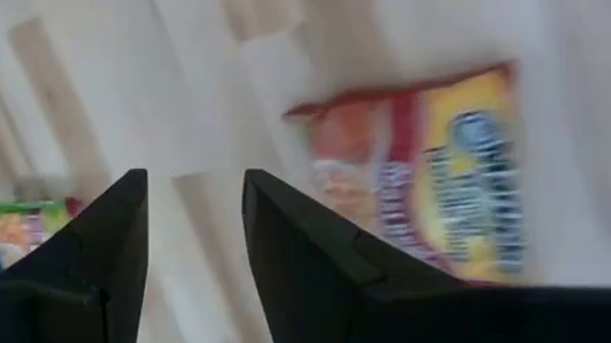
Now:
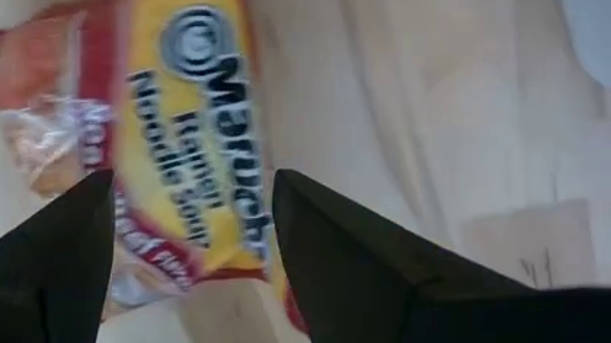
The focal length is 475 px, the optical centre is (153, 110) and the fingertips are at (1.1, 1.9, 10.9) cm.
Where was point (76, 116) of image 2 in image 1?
[381, 169]
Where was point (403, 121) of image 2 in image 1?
out of view
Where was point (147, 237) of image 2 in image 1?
[424, 250]
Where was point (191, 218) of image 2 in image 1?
[457, 241]
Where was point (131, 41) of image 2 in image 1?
[428, 127]
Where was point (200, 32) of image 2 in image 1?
[479, 126]
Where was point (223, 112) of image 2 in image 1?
[494, 176]
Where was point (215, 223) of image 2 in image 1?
[474, 245]
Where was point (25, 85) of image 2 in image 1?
[347, 146]
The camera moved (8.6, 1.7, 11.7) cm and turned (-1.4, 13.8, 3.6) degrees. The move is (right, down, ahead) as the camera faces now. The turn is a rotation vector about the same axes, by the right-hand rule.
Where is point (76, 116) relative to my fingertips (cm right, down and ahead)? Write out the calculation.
In image 1: (381, 169)
Lens distortion: small
Corrected for the turn = (381, 169) rotated by (1.4, -13.8, -3.6) degrees = (255, 143)
Disparity in x = 255 - 76 = 179 px
Pixels from centre = 255 - 153 = 102 px
Depth = (focal length × move right - pixels from centre × move ahead) / disparity = (475 × 8.6 - 102 × 11.7) / 179 = (4085 - 1193.4) / 179 = 2891.6 / 179 = 16.2 cm
Right of the camera = (x - centre x) × depth / focal length = (76 - 153) × 16.2 / 475 = -2.6 cm
Down from the camera = (y - centre y) × depth / focal length = (116 - 110) × 16.2 / 475 = 0.2 cm
From the fingertips = (right, down, depth) - fingertips = (-2.6, 0.2, 16.2) - (1.1, 1.9, 10.9) = (-3.7, -1.7, 5.3) cm
If I closed now, would that point be between the fingertips? no
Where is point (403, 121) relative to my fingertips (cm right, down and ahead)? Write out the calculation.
In image 1: out of view, so can't triangulate
Estimated depth ≈ 17.9 cm
Right of the camera = (x - centre x) × depth / focal length = (403 - 153) × 17.9 / 475 = 9.4 cm
Down from the camera = (y - centre y) × depth / focal length = (121 - 110) × 17.9 / 475 = 0.4 cm
From the fingertips = (right, down, depth) - fingertips = (9.4, 0.4, 17.9) - (1.1, 1.9, 10.9) = (8.3, -1.5, 7.0) cm
If I closed now, would that point be between the fingertips? no
